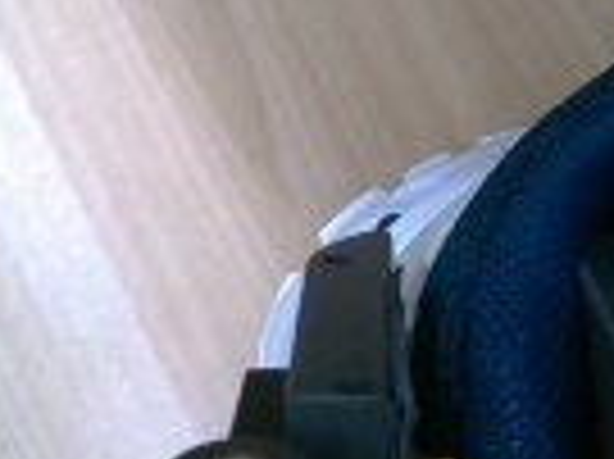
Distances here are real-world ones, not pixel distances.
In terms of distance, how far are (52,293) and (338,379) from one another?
0.145 m

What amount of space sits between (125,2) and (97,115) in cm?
2.5

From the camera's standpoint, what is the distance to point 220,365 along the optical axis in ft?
0.677

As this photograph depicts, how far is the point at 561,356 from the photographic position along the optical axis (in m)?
0.087

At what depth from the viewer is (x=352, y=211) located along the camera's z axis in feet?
0.658

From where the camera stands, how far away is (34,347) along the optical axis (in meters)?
0.210

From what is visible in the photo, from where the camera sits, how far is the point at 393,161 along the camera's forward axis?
0.679 ft

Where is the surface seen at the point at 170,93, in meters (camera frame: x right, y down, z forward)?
(-0.028, -0.029, 0.213)

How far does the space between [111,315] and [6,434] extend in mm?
32

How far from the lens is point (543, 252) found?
0.089m

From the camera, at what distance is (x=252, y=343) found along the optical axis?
0.676ft

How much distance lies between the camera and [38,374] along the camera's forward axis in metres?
0.210

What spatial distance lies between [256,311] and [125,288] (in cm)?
2.8

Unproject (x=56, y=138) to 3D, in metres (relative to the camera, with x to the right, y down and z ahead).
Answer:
(-0.052, -0.019, 0.214)

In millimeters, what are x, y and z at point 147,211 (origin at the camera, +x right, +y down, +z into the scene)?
(-33, -4, 211)

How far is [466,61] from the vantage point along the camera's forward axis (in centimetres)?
20.8

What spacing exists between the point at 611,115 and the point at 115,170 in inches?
5.51
